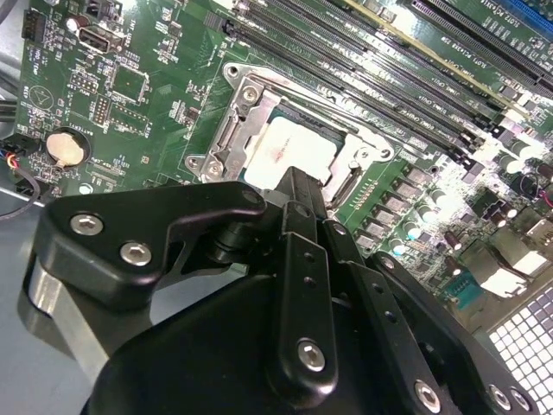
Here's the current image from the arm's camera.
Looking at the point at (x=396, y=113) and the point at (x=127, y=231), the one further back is the point at (x=396, y=113).
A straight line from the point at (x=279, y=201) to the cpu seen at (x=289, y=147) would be 6.1 centimeters long.
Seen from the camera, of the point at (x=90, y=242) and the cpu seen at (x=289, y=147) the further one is the cpu seen at (x=289, y=147).
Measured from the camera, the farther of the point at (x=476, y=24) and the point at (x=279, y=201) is the point at (x=476, y=24).
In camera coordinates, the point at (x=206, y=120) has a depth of 18.6 centimeters.
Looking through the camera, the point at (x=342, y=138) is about 18.5 centimeters away.
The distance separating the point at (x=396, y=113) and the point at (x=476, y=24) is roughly 5.2 centimeters.
